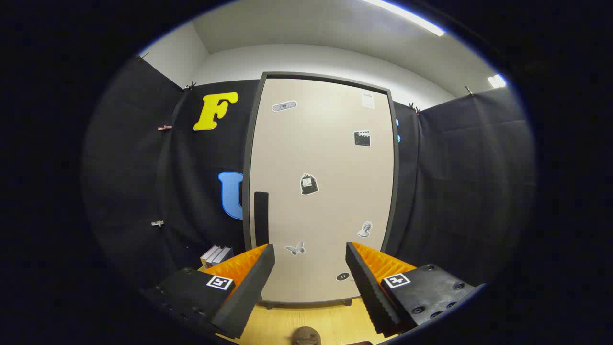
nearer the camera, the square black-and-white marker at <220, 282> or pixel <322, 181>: The square black-and-white marker at <220, 282>
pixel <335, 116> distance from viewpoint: 34.4 cm
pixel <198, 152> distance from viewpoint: 74.4 cm
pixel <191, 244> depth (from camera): 69.9 cm
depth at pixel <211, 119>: 76.4 cm
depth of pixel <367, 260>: 10.5 cm
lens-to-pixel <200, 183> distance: 74.4 cm
